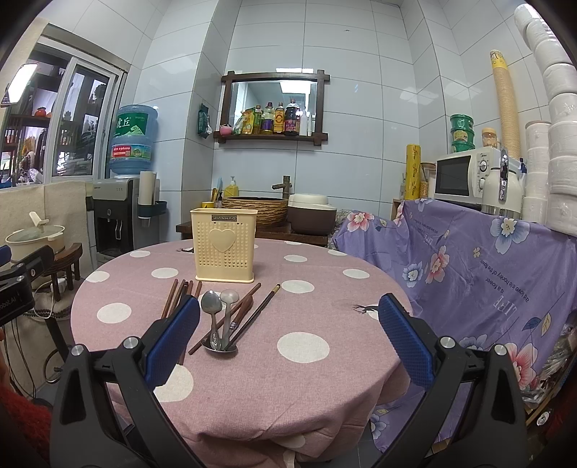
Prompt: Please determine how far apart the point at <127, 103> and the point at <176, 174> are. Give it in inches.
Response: ~27.7 in

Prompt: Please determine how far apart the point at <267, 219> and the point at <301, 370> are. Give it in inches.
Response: ~36.9 in

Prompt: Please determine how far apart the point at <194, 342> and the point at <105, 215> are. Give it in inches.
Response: ~42.5 in

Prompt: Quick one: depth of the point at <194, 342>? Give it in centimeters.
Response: ~26.2 cm

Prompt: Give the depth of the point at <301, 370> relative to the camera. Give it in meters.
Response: ~0.233 m

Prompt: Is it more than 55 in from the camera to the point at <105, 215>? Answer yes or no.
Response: no

